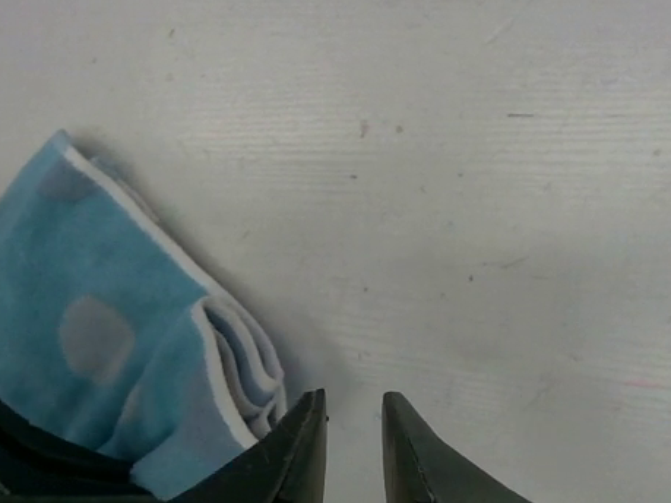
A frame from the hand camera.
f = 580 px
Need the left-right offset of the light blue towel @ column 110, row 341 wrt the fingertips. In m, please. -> 0.12 metres to the left
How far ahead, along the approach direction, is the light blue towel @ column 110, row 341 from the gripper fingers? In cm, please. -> 9 centimetres
